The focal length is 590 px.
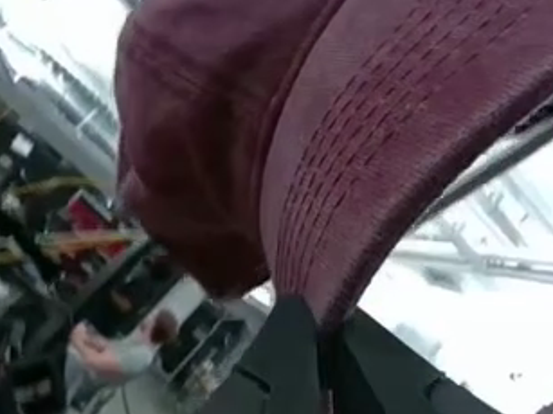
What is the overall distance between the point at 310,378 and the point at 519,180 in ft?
11.07

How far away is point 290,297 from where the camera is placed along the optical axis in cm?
10.6

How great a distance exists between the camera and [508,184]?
3.25 metres

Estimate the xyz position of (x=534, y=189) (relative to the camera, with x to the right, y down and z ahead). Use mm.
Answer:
(1389, -90, 3139)

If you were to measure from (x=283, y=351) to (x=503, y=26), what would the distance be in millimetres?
70

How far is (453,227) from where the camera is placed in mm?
3677

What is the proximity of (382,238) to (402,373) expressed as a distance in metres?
0.03

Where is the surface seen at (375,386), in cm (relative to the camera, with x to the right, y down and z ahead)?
(1.2, 2.3, 7.2)

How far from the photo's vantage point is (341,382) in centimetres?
8.7

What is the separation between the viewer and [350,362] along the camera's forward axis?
8.2 cm

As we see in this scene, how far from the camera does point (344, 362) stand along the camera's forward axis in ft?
0.28

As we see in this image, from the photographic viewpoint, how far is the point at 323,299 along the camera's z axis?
0.337ft

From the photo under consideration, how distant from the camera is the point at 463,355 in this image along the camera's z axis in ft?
14.91

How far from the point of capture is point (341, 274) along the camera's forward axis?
10.5 cm

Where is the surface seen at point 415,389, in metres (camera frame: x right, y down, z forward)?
(0.017, 0.022, 0.071)
